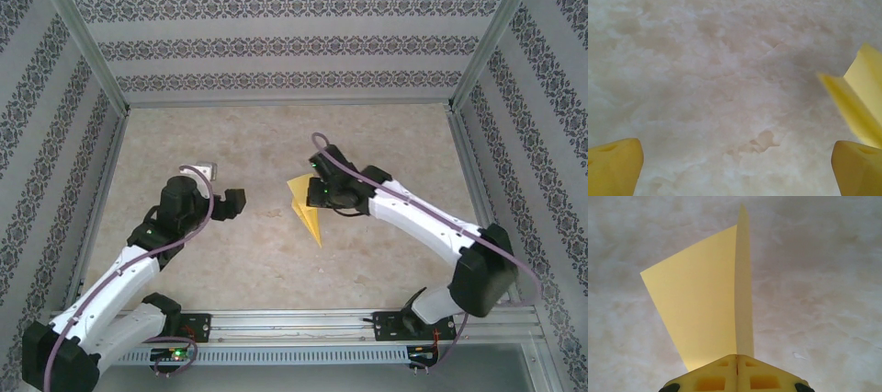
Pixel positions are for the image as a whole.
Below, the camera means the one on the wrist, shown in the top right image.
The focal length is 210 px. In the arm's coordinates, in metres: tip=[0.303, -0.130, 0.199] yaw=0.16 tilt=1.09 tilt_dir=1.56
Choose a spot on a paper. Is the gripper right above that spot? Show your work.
Paper: at (879, 97)
Spot straight below the gripper: (687, 192)
Offset right in the picture ≈ 0.179 m
Offset up in the picture ≈ 0.084 m
Picture right, in the arm's axes = (cos(yaw), sin(yaw)) = (cos(0.16), sin(0.16)) = (0.987, 0.159)
Picture up, in the arm's axes = (-sin(yaw), cos(yaw)) = (-0.159, 0.987)
Move = offset right * picture right + offset up * picture up = 0.179 * (0.987, 0.159) + 0.084 * (-0.159, 0.987) = (0.163, 0.111) m
New position = tip + move = (0.303, -0.130) + (0.163, 0.111) = (0.466, -0.019) m
Length of the move = sqrt(0.163^2 + 0.111^2) = 0.197 m
Lined up (within 0.02 m)? 0.197 >= 0.02, so no
